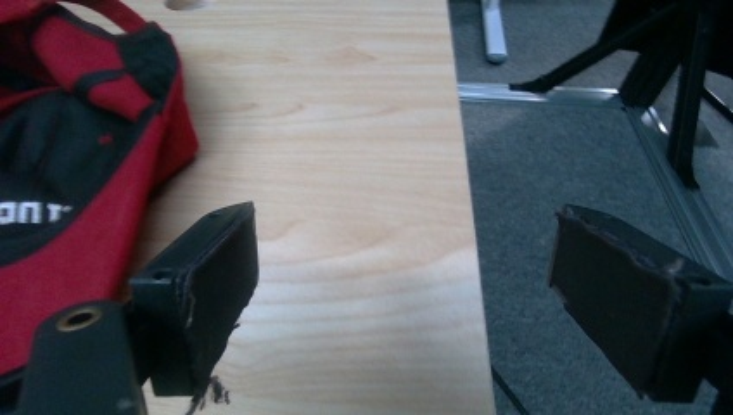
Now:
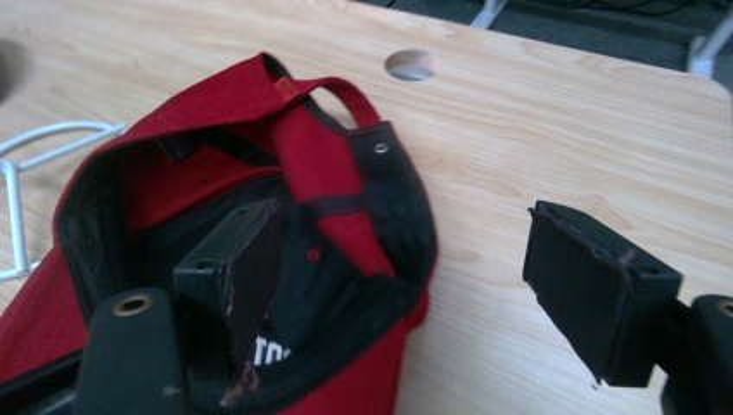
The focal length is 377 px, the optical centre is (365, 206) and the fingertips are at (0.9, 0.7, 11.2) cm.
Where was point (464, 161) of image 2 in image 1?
[241, 50]
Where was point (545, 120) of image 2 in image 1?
[307, 11]
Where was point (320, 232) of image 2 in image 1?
[93, 103]
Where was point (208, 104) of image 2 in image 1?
out of view
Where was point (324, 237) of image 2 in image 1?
[98, 106]
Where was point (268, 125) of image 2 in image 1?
[28, 38]
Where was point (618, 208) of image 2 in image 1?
[364, 50]
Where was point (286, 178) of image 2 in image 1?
[52, 74]
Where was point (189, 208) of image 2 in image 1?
out of view
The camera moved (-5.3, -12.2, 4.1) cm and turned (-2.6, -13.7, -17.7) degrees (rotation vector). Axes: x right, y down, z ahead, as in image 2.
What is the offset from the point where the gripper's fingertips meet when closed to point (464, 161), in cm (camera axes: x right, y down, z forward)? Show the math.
Match in image 1: (241, 50)
Lens distortion: small
Without the rotation = (241, 50) rotated by (2.6, 13.7, 17.7) degrees = (387, 19)
Disparity in y = 19 − 161 = -142 px
Pixels from centre = 19 − 206 = -187 px
Depth = (focal length × move down − pixels from centre × move ahead) / disparity = (377 × (-12.2) − (-187) × 4.1) / (-142) = (-4599.4 − (-766.7)) / (-142) = -3832.7 / (-142) = 27.0 cm
Right of the camera = (x − centre x) × depth / focal length = (464 − 365) × 27.0 / 377 = 7.1 cm
Down from the camera = (y − centre y) × depth / focal length = (161 − 206) × 27.0 / 377 = -3.2 cm
From the fingertips = (right, down, depth) − fingertips = (7.1, -3.2, 27.0) − (0.9, 0.7, 11.2) = (6.2, -3.9, 15.8) cm
If I closed now, would that point be between the fingertips? no
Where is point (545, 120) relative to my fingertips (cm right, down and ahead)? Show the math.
Match in image 1: (307, 11)
Lens distortion: small
Without the rotation = (307, 11) rotated by (2.6, 13.7, 17.7) degrees = (463, -8)
Disparity in y = -8 − 120 = -128 px
Pixels from centre = -8 − 206 = -214 px
Depth = (focal length × move down − pixels from centre × move ahead) / disparity = (377 × (-12.2) − (-214) × 4.1) / (-128) = (-4599.4 − (-877.4)) / (-128) = -3722 / (-128) = 29.1 cm
Right of the camera = (x − centre x) × depth / focal length = (545 − 365) × 29.1 / 377 = 13.9 cm
Down from the camera = (y − centre y) × depth / focal length = (120 − 206) × 29.1 / 377 = -6.6 cm
From the fingertips = (right, down, depth) − fingertips = (13.9, -6.6, 29.1) − (0.9, 0.7, 11.2) = (13.0, -7.3, 17.9) cm
If I closed now, would that point be between the fingertips? no
